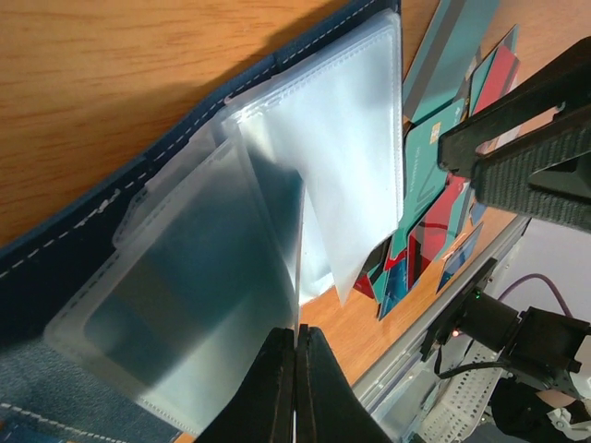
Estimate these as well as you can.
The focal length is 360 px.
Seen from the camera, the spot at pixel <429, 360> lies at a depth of 51.1 centimeters.
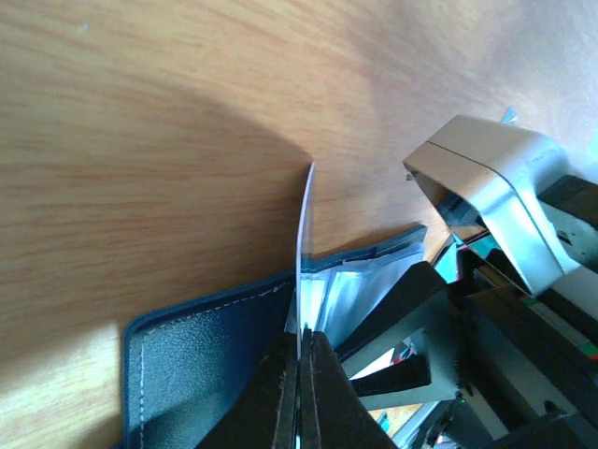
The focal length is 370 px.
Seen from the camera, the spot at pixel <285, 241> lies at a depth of 11.9 centimeters.
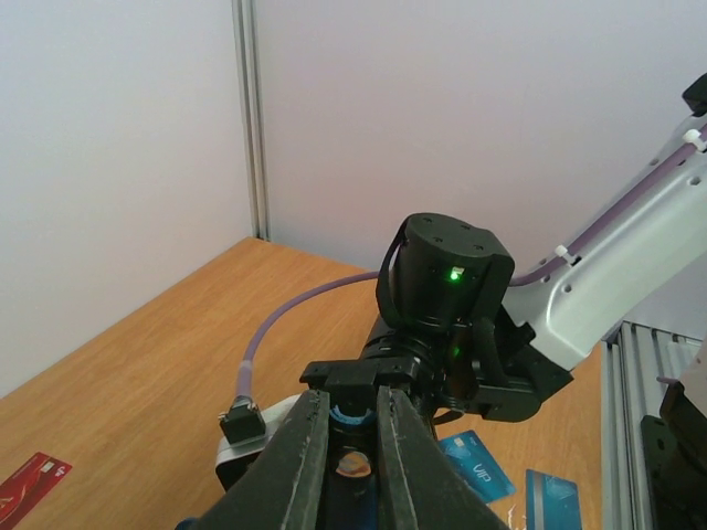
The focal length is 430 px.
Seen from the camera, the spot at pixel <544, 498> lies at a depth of 46.1 centimeters.
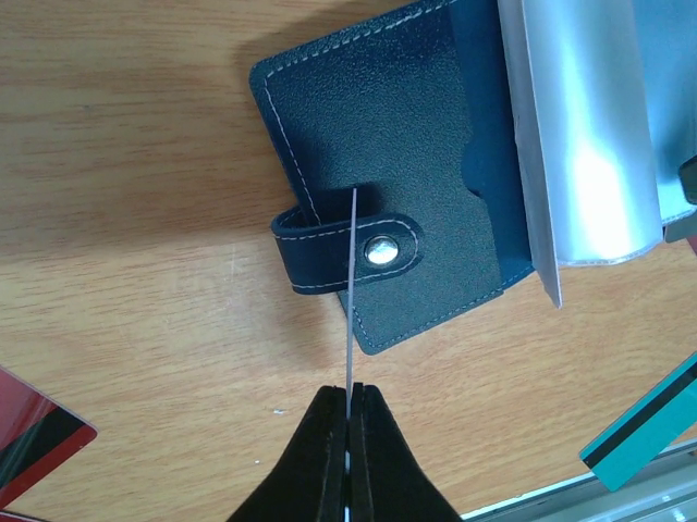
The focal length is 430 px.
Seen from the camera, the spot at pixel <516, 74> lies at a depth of 12.7 centimeters.
